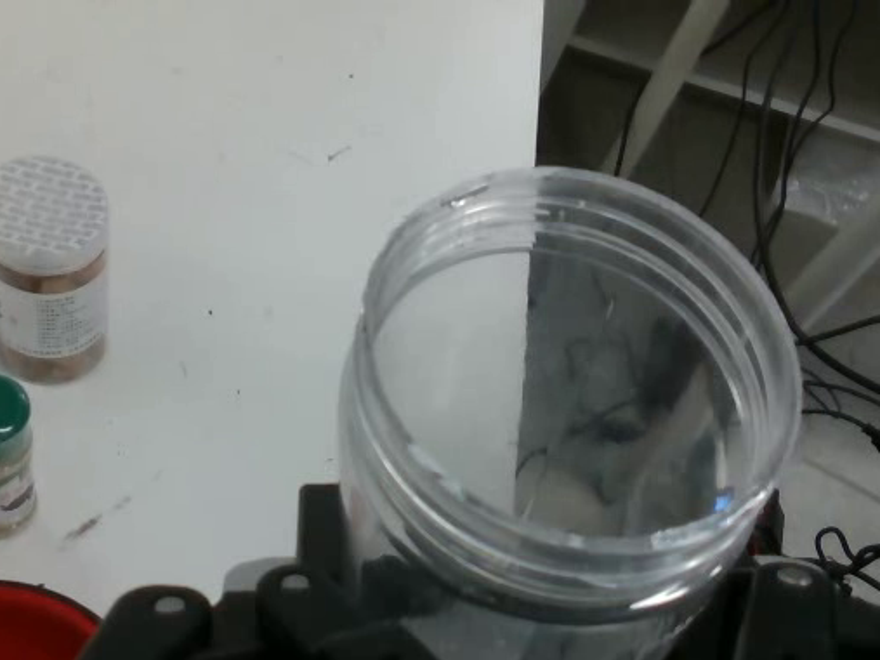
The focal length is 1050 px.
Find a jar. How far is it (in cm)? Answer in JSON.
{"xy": [40, 207], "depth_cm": 51.8}
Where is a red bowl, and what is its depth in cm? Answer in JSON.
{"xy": [6, 633], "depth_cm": 49.1}
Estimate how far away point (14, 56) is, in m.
0.718
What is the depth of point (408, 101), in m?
0.766
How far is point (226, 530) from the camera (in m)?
0.578
